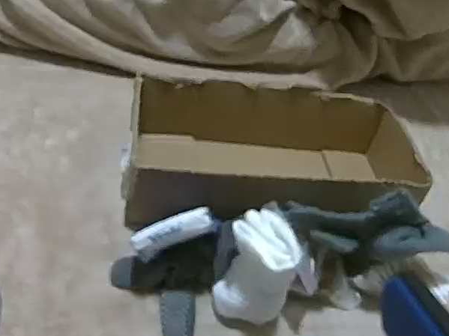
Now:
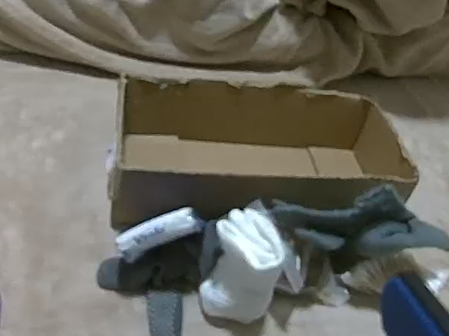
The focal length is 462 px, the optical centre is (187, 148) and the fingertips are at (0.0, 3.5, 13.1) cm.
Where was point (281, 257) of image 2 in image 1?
[297, 259]
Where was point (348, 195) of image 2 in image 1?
[363, 198]
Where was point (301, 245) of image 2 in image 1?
[316, 247]
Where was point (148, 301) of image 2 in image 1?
[161, 302]
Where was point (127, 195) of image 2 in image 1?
[141, 195]
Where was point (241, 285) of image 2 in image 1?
[255, 286]
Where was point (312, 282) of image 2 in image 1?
[326, 285]
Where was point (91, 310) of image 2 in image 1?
[104, 309]
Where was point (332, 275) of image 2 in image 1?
[344, 278]
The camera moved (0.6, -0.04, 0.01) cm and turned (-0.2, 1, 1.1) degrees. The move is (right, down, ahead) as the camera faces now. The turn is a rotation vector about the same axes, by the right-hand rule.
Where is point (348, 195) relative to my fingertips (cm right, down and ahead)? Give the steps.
In image 1: (363, 198)
Lens distortion: too large to triangulate
Depth by eye ~ 36.2 cm
Right of the camera ~ 13.3 cm
Down from the camera ~ 3.9 cm
Offset = (right, down, depth) - fingertips = (13.3, 3.9, 36.2) - (0.0, 3.5, 13.1) = (13.3, 0.4, 23.1) cm
Between the fingers? no
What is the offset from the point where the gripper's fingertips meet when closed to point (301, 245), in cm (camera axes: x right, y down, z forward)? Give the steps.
In image 1: (316, 247)
Lens distortion: small
Without the rotation = (316, 247) rotated by (0.2, -1, -1.1) degrees = (309, 242)
Disparity in x = 309 - 301 = 8 px, too small to triangulate
Depth by eye ~ 30.9 cm
Right of the camera ~ 7.9 cm
Down from the camera ~ 6.7 cm
Offset = (right, down, depth) - fingertips = (7.9, 6.7, 30.9) - (0.0, 3.5, 13.1) = (7.9, 3.2, 17.8) cm
Between the fingers? no
